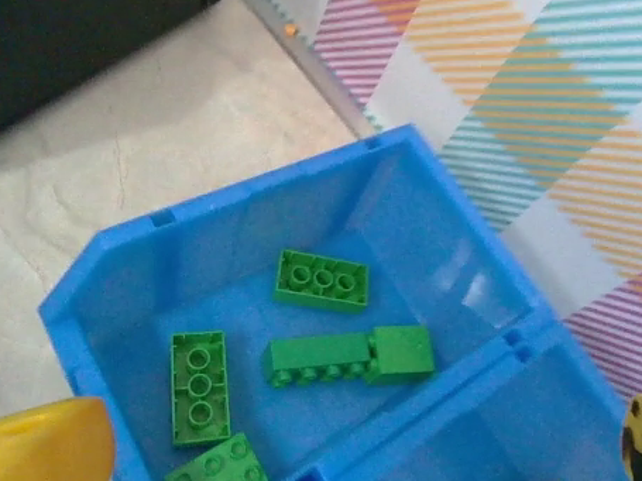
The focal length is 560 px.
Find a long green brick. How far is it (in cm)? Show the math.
Location: (201, 406)
Edge pixels: (196, 332), (202, 444)
Size in the image = sqrt((202 - 196)**2 + (444 - 332)**2) = 112 px
Real size ~ 6.5 cm
Depth = focal length * real size / size in the image = 560 * 6.5 / 112 = 32.5 cm
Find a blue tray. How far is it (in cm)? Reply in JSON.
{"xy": [367, 463], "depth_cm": 24.6}
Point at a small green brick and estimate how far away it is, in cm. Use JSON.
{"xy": [222, 477], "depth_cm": 30.6}
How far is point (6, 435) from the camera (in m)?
0.076
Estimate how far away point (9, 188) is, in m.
0.374
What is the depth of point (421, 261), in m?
0.388
